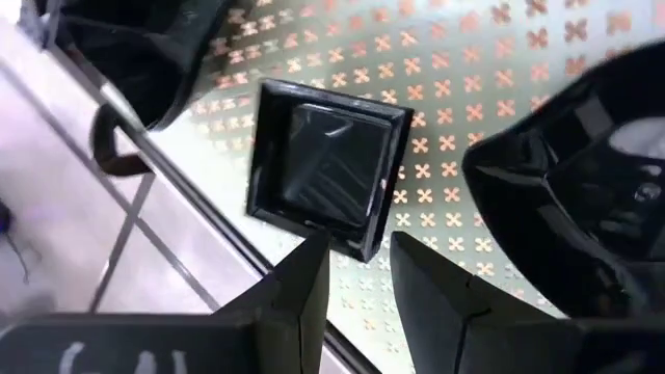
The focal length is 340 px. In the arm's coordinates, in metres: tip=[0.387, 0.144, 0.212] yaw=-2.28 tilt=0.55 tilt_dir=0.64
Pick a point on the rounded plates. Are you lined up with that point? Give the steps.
Rounded plates: at (582, 208)
Going straight down, the gripper lands at: (417, 208)
Offset right in the image ≈ 0.058 m
Offset up in the image ≈ 0.013 m
Image right, in the arm's axes = (cos(yaw), sin(yaw)) = (cos(-2.28), sin(-2.28)) = (-0.651, -0.759)
Image up, in the arm's axes = (-sin(yaw), cos(yaw)) = (0.759, -0.651)
Move = offset right × image right + offset up × image up = 0.058 × (-0.651, -0.759) + 0.013 × (0.759, -0.651) = (-0.028, -0.052) m
New position = tip + move = (0.387, 0.144) + (-0.028, -0.052) = (0.359, 0.092) m
Distance to move = √((-0.028)² + (-0.052)²) = 0.059 m
Lined up (within 0.02 m)? 0.059 ≥ 0.02, so no
